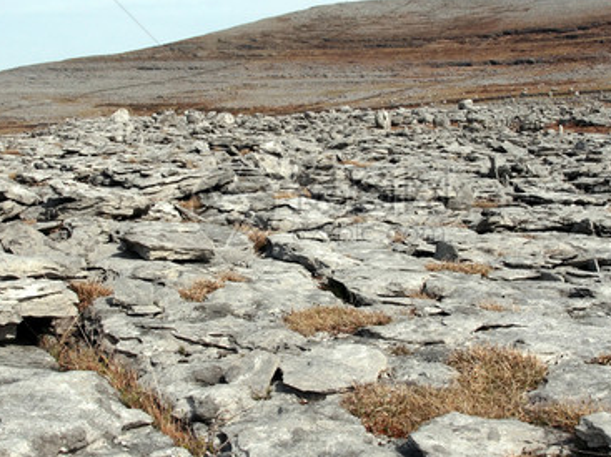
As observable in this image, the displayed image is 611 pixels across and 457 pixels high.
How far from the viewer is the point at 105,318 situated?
808 centimetres

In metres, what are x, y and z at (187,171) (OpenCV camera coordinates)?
(-2.93, -1.42, 18.22)

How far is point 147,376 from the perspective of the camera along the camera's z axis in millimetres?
6758

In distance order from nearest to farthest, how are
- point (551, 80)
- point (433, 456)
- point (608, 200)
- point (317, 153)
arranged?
point (433, 456), point (608, 200), point (317, 153), point (551, 80)

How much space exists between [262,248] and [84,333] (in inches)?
184

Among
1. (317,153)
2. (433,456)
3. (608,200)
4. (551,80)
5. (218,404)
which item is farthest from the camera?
(551,80)

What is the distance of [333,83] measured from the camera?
78944mm

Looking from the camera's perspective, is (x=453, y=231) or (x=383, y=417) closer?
(x=383, y=417)

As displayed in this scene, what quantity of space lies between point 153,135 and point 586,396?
3019cm

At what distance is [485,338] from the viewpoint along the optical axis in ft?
24.7

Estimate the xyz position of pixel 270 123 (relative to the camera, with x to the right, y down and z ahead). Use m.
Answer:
(-1.83, -5.61, 38.77)

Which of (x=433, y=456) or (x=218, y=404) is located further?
(x=218, y=404)

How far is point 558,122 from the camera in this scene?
34349 millimetres

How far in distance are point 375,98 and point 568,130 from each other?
101 feet

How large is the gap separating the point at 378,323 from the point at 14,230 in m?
6.22

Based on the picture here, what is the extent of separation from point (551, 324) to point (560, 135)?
22.7 metres

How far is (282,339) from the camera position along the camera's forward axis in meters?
7.62

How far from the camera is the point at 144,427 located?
18.9ft

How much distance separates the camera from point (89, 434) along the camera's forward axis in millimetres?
5421

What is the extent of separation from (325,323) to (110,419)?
2.99 metres

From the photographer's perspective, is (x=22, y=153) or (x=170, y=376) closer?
(x=170, y=376)

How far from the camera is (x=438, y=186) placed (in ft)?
56.6

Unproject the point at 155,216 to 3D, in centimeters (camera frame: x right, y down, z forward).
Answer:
(-287, -23, 1411)
